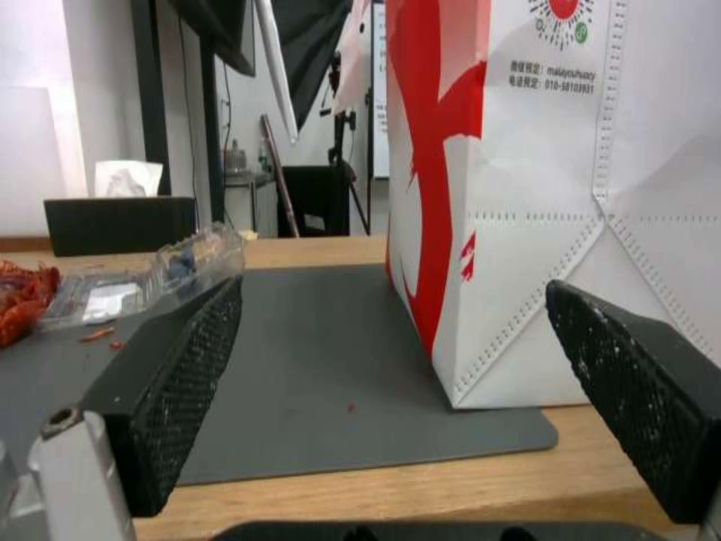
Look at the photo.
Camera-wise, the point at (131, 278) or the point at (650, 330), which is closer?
Pretty sure it's the point at (650, 330).

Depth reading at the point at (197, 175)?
Its depth is about 127.0 cm.

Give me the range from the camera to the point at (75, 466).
6.3 cm.

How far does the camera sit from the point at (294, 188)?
The camera is 276.0 cm from the point at (294, 188).

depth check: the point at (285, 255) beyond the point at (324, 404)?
yes

